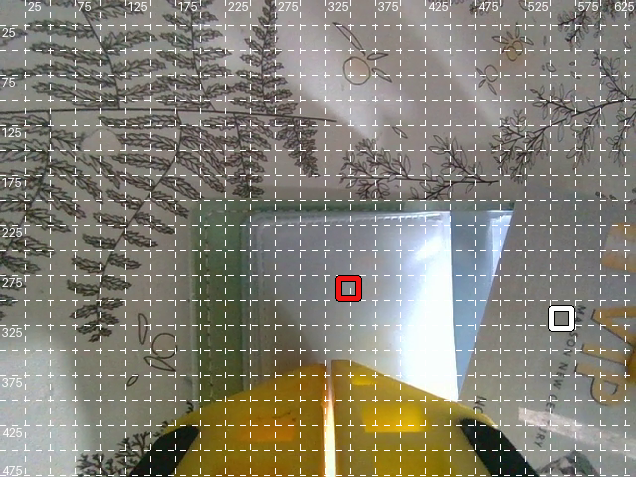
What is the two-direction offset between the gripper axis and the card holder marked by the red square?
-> right by 0.2 inches, up by 0.6 inches
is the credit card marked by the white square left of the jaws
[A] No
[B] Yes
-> A
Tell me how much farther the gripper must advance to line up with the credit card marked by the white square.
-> 0.4 inches
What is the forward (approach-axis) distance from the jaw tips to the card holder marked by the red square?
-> 0.7 inches
